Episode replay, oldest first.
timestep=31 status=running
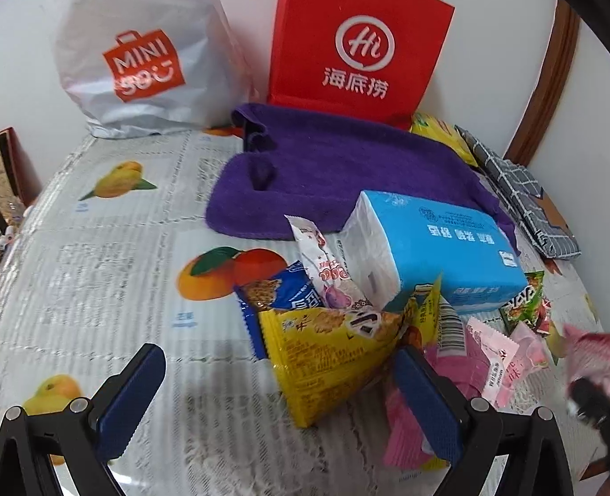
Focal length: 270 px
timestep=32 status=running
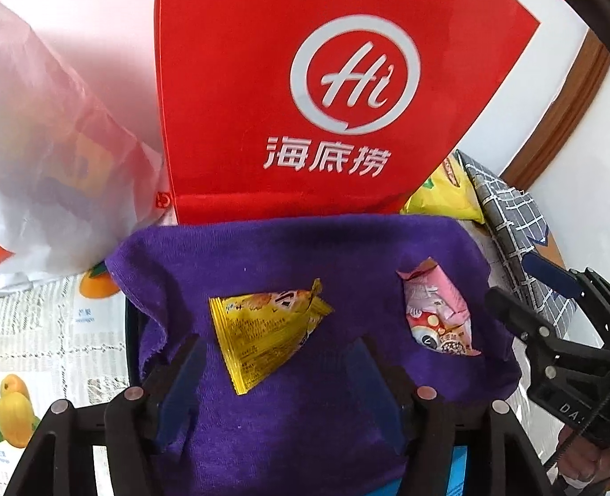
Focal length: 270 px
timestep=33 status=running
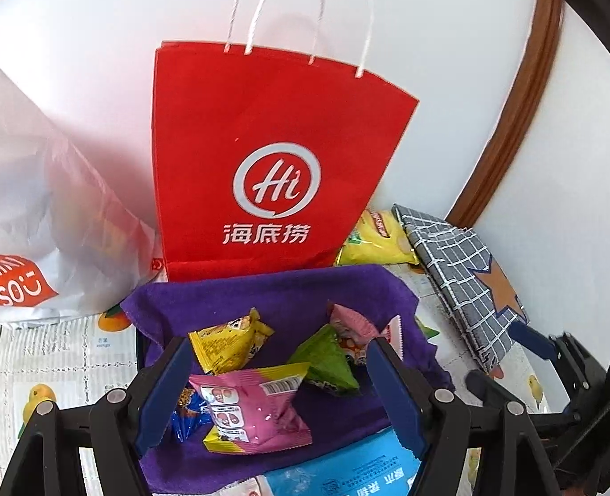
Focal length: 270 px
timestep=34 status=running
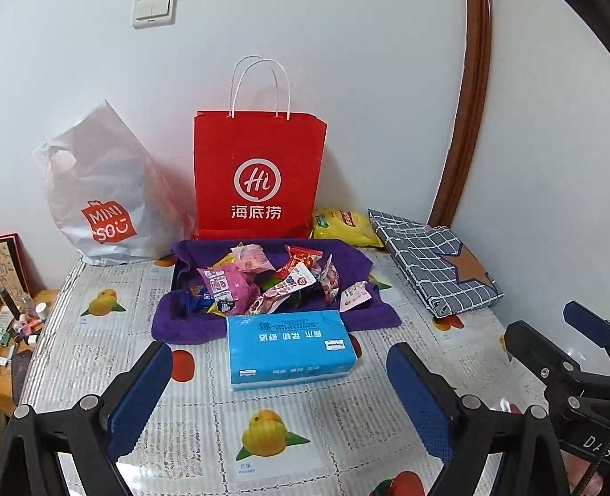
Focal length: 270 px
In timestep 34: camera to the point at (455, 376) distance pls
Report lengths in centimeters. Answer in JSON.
{"answer_cm": 35.6}
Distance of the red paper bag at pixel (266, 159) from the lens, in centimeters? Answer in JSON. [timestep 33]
{"answer_cm": 22.7}
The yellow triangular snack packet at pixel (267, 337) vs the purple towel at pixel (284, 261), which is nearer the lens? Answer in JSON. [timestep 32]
{"answer": "yellow triangular snack packet"}
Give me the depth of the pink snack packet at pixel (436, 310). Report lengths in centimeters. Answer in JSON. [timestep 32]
{"answer_cm": 20.3}
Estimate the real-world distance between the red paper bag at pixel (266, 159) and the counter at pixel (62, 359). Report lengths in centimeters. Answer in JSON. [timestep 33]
{"answer_cm": 30.3}
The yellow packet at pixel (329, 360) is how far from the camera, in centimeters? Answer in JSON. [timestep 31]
{"answer_cm": 11.7}
